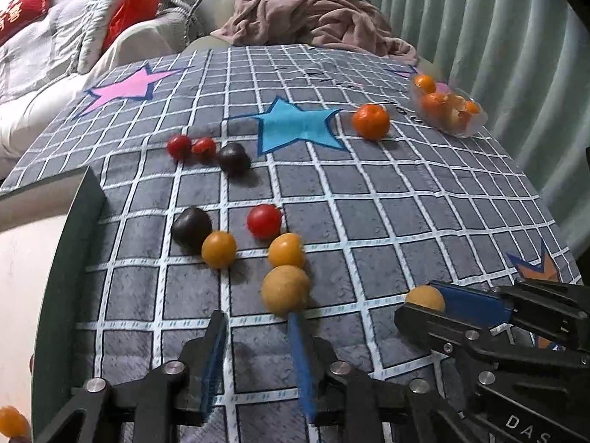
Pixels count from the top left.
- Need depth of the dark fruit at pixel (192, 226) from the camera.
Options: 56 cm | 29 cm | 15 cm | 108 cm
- 15 cm
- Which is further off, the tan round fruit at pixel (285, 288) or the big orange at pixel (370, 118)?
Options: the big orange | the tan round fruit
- the big orange
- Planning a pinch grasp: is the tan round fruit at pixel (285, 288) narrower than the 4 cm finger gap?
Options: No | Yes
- Yes
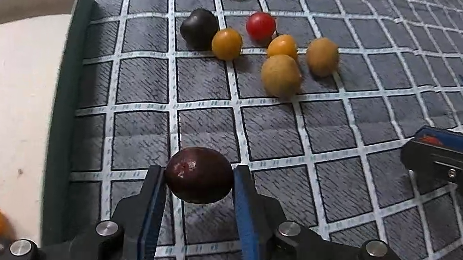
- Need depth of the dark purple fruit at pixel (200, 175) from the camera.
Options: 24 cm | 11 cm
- 11 cm
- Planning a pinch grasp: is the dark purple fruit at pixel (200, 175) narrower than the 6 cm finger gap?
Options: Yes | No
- Yes
